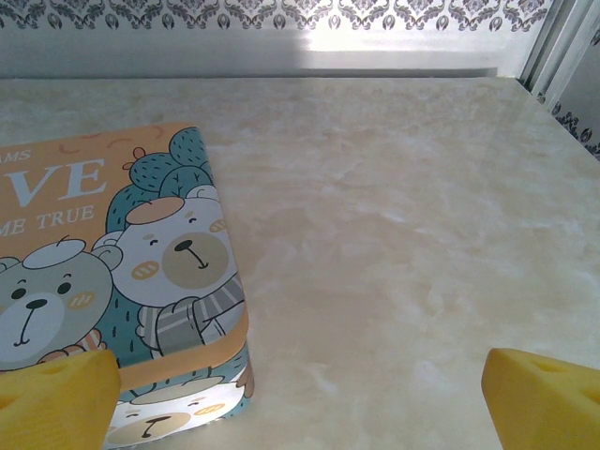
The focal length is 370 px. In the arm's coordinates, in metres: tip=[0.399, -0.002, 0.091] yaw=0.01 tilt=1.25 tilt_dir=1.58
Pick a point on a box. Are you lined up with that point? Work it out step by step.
Box: pixel (123, 254)
Going straight down, the gripper lands: below the image
Gap right in the image ≈ -0.063 m
Gap up in the image ≈ 0.044 m
Image right, in the arm's axes = (cos(yaw), sin(yaw)) = (cos(0.01), sin(0.01)) = (1.000, 0.010)
Image up, in the arm's axes = (-sin(yaw), cos(yaw)) = (-0.010, 1.000)
Move = gap right × image right + gap up × image up = -0.063 × (1.000, 0.010) + 0.044 × (-0.010, 1.000) = (-0.063, 0.043) m
New position = tip + move = (0.399, -0.002) + (-0.063, 0.043) = (0.336, 0.041) m
Length of the move = √((-0.063)² + 0.043²) = 0.076 m
Lined up (within 0.02 m)? 0.076 ≥ 0.02, so no
